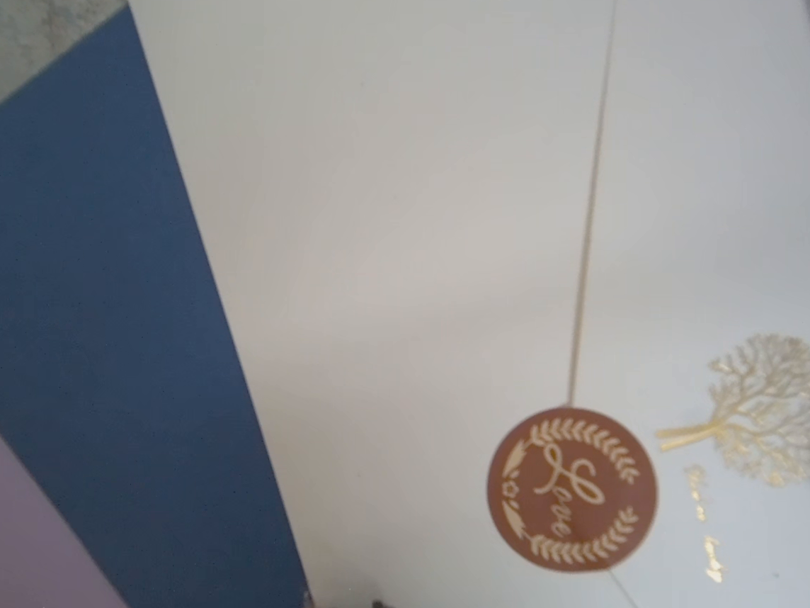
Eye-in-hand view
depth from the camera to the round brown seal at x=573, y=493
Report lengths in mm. Somewhere near 93 mm.
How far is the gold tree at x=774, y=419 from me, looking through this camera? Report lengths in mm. The depth is 93 mm.
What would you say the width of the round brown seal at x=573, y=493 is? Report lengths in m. About 0.033 m.
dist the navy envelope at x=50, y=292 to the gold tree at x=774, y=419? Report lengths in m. That's roughly 0.140 m.
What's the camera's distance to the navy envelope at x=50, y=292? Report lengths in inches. It's about 3.4 in away.
